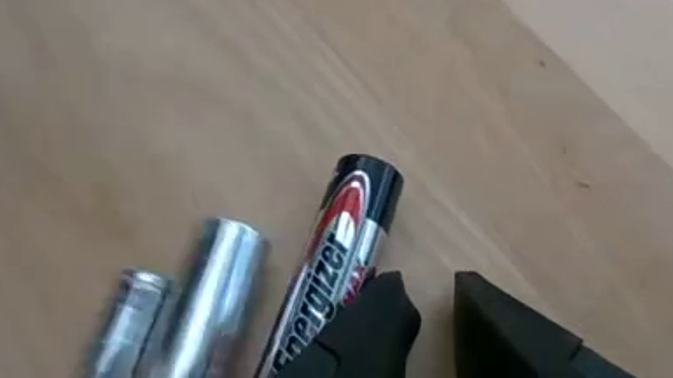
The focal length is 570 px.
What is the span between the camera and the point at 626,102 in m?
0.118

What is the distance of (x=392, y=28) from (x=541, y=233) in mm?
54

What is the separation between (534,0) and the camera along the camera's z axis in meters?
0.129

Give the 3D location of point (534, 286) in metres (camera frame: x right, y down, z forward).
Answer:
(0.036, 0.018, 0.100)

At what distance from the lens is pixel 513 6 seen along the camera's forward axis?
12.8 cm

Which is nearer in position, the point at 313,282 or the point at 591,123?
the point at 313,282

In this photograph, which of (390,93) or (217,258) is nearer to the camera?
(217,258)

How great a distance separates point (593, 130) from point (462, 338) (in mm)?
54

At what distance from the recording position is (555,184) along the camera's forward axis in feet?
0.357

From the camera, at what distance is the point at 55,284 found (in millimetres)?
99

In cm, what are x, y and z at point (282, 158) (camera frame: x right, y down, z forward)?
(-1.0, -0.6, 11.0)

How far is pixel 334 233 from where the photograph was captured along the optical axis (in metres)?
0.095

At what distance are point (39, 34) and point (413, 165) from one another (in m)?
0.082

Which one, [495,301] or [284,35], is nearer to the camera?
[495,301]

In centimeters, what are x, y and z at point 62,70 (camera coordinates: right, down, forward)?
(-5.5, -2.4, 11.7)

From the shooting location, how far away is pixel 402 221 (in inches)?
4.12

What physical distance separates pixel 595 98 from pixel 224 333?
0.291ft

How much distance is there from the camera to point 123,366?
9.2 centimetres

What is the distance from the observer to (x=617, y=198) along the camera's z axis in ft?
0.354

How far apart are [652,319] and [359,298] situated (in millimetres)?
55

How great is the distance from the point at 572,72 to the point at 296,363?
9.0cm
